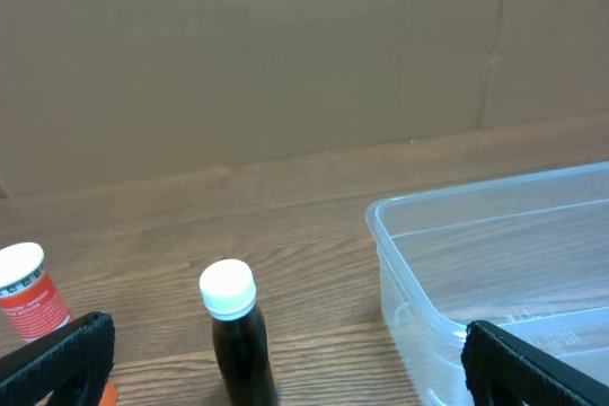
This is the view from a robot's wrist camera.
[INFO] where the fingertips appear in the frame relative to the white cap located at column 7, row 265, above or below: below
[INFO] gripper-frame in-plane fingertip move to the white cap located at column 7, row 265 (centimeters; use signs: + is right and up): (-15, -4)
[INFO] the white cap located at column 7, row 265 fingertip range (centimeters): 18
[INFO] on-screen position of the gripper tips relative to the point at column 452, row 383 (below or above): above
